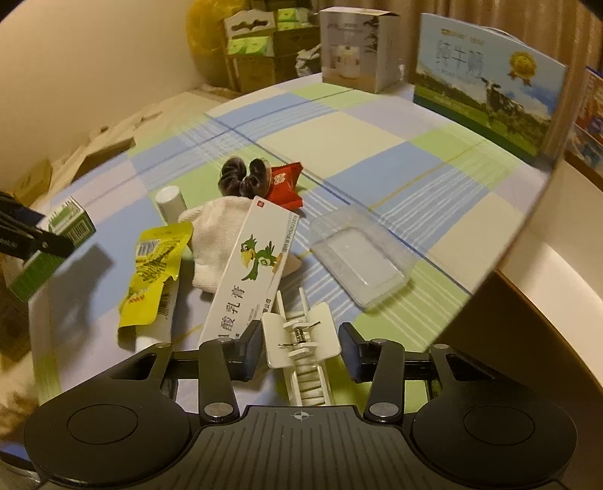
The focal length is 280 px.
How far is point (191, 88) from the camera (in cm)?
144.9
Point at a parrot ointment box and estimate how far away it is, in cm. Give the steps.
Pixel: (250, 264)
Opposite edges: (224, 269), (277, 287)
Apparent size = sqrt((277 - 224)^2 + (287 - 269)^2) = 56 px
Physical size: about 3.8 cm
Distance from the camera = focal length * physical size / apparent size = 280 * 3.8 / 56 = 19.0 cm
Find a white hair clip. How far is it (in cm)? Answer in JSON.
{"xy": [302, 336], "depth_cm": 14.6}
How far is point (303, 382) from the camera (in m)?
0.139
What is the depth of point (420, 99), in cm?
45.5
